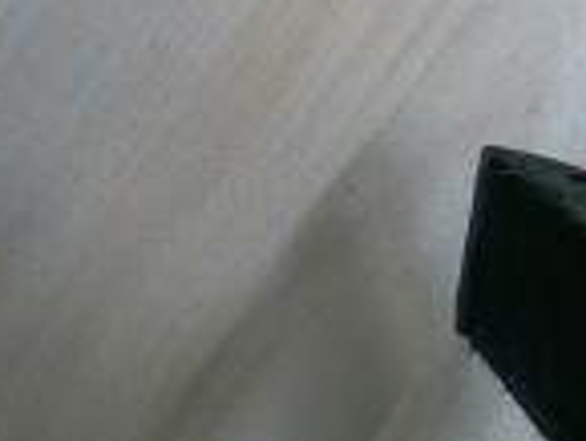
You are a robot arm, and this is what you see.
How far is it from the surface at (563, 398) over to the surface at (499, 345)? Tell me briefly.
Looks like 1.0cm.
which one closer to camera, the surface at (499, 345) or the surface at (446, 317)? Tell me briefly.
the surface at (499, 345)
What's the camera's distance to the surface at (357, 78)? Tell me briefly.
Around 12.6cm.
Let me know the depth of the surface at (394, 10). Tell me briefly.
Close to 12.7cm.
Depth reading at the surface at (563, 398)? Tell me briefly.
About 8.9cm.
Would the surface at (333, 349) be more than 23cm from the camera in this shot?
No.
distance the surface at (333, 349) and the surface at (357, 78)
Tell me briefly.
The distance is about 3.7cm.
